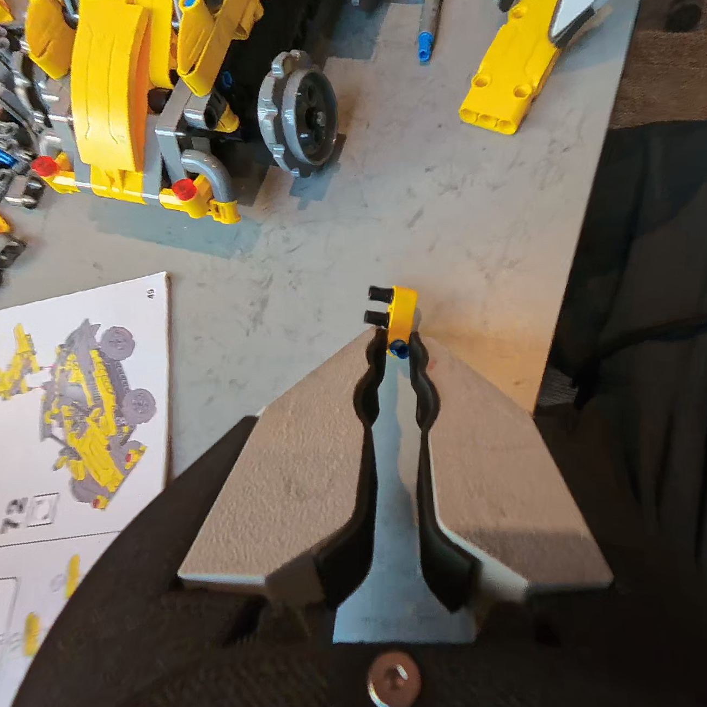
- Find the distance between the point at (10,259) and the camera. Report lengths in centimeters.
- 22.1 cm.
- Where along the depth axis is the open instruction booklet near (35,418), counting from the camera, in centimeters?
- 19.2 cm.
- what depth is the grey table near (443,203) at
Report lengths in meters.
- 0.168 m.
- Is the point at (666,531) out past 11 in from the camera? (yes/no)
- No.
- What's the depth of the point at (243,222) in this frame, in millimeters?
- 192 mm.
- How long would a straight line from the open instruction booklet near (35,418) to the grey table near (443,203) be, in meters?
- 0.185 m.
